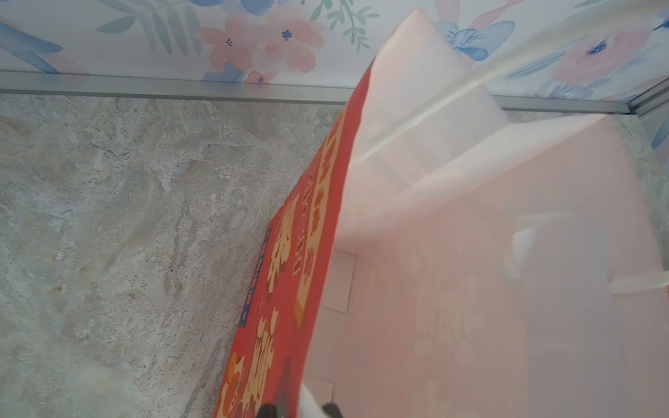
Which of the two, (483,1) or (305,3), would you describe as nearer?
(305,3)

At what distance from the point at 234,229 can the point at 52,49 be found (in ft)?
0.855

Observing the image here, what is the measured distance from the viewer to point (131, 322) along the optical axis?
28.6 cm

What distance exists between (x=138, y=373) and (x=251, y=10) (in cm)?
35.8

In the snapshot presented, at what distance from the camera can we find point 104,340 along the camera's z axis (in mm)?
274

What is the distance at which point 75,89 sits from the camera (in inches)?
13.39

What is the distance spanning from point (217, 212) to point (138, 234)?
8.1 cm

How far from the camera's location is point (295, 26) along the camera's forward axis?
0.385m

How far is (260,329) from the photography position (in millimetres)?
142

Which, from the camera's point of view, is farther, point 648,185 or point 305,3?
point 648,185

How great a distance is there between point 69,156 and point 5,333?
16.6 centimetres

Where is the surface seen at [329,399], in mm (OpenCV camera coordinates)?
(-6, 161, 285)

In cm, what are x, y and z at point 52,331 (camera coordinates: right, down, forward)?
(-25.3, 10.2, 26.2)

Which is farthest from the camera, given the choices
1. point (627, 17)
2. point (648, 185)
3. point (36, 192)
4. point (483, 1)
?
point (648, 185)

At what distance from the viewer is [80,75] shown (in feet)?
1.148

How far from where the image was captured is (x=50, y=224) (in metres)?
0.289

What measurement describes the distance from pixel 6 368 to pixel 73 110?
242 millimetres

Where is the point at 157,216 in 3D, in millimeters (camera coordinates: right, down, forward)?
(-187, 8, 327)

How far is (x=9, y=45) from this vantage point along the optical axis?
313 millimetres

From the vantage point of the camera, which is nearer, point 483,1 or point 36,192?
point 36,192

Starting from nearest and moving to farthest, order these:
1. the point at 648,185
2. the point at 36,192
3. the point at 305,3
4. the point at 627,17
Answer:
1. the point at 36,192
2. the point at 305,3
3. the point at 627,17
4. the point at 648,185

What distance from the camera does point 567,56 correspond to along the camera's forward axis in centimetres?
56.2

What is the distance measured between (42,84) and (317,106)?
1.019 ft
